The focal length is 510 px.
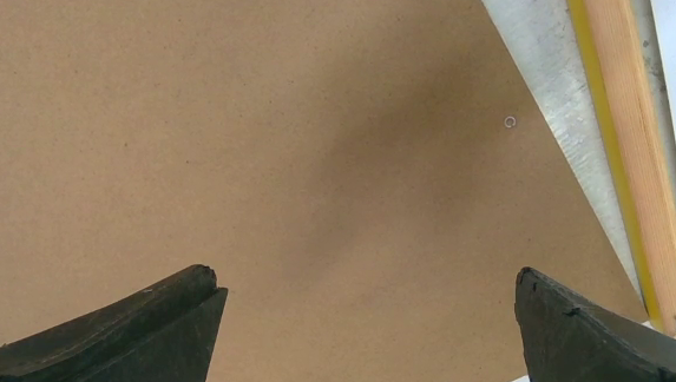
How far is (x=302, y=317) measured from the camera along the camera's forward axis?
25.1 centimetres

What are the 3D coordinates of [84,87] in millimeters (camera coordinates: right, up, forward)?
(-108, 44, 231)

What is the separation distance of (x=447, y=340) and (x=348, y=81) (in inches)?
5.14

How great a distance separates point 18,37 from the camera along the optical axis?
228 millimetres

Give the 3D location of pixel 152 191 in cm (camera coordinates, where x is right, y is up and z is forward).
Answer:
(-8.4, -0.1, 24.2)

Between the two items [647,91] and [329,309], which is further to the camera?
[329,309]

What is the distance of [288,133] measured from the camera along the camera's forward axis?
0.223 m

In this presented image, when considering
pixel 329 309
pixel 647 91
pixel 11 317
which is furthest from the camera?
pixel 11 317

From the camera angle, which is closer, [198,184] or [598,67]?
[598,67]

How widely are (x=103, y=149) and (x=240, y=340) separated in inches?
4.40

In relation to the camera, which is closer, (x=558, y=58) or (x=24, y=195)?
(x=558, y=58)

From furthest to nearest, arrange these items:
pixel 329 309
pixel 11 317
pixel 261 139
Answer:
pixel 11 317 > pixel 329 309 > pixel 261 139

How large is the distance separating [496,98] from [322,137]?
7.4cm

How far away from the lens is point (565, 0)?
19.1 cm

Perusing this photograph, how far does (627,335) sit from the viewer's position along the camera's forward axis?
0.087 meters

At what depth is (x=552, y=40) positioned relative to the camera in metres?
0.196

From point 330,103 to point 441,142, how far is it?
0.161ft

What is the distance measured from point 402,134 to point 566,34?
0.245ft

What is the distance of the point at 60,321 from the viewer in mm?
275

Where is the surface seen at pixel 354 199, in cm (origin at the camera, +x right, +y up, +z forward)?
(0.8, -0.4, 22.7)

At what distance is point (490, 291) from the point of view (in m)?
0.230

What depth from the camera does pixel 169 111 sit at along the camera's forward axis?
0.228 metres

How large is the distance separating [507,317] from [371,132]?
0.356 ft
